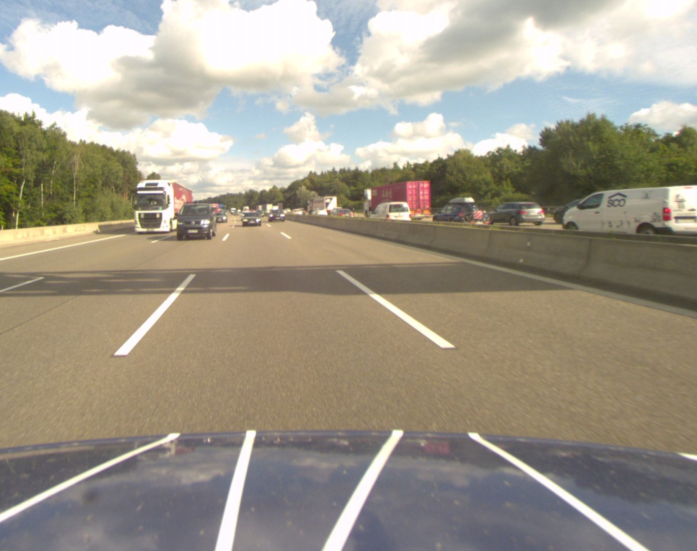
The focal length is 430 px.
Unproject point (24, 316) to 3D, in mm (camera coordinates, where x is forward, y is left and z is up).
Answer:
(6384, 5375, -739)

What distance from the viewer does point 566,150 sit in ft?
174

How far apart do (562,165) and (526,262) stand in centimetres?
4959

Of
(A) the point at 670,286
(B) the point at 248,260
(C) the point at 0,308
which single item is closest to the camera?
(C) the point at 0,308

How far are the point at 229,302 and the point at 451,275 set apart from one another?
221 inches

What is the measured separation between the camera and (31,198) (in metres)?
57.8

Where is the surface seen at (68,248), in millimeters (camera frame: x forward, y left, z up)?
(18658, 13505, 1178)

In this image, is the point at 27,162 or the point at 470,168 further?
the point at 470,168

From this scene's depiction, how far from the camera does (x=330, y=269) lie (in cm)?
1195

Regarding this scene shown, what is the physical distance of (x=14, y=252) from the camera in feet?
54.6

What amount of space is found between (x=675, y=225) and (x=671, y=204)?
0.66m

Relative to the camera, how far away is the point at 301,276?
10713mm

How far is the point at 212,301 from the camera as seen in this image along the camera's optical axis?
779 cm

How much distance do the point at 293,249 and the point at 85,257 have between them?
813 cm

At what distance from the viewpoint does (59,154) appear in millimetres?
62538

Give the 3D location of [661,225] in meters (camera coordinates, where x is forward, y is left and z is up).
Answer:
(15.89, -9.37, 1.74)

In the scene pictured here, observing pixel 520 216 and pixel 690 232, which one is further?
pixel 520 216

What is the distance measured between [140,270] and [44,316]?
204 inches

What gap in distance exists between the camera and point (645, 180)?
50.6m

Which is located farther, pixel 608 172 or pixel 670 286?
pixel 608 172

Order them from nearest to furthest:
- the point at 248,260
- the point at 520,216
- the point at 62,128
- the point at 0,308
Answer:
the point at 0,308
the point at 248,260
the point at 520,216
the point at 62,128

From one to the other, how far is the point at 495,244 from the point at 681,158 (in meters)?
59.5

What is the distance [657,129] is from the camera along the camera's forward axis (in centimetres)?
6864
